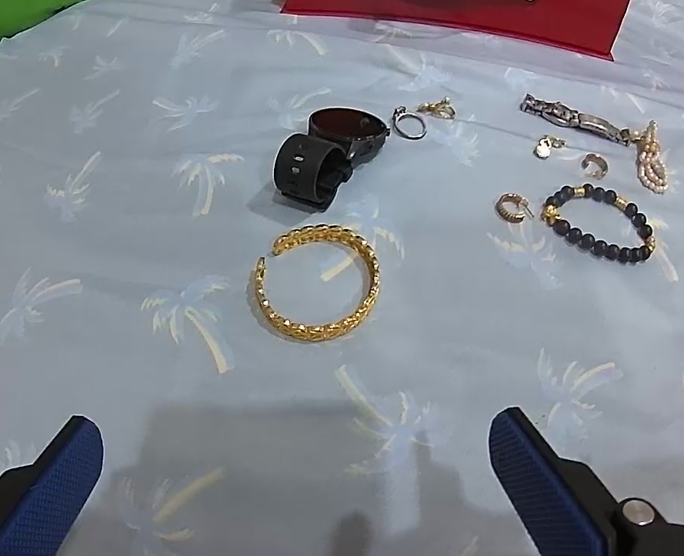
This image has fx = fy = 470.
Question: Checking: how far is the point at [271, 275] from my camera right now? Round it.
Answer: 0.22 meters.

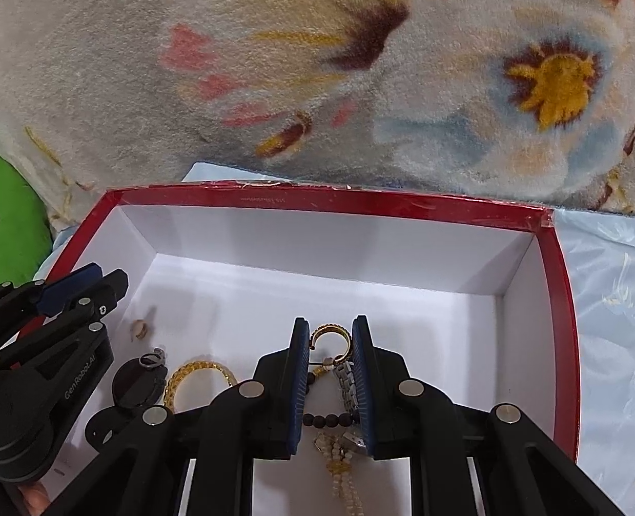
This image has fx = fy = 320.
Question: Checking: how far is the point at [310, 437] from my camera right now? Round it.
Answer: 0.17 meters.

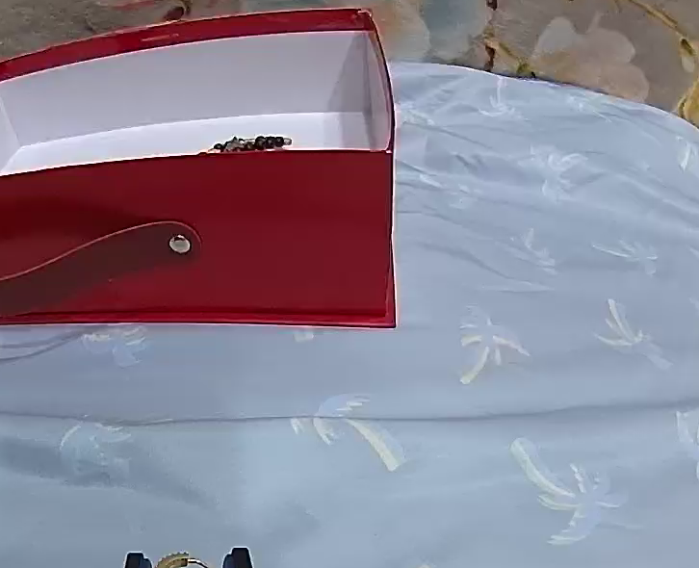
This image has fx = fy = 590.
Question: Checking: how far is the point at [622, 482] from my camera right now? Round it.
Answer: 0.21 meters.

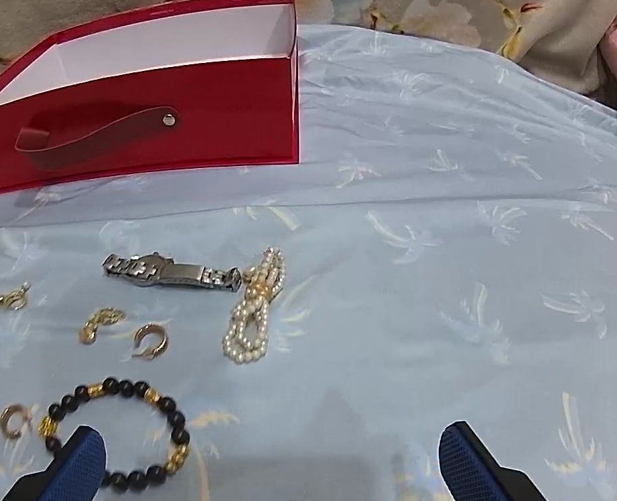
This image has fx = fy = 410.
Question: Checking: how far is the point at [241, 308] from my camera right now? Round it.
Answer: 0.21 meters.

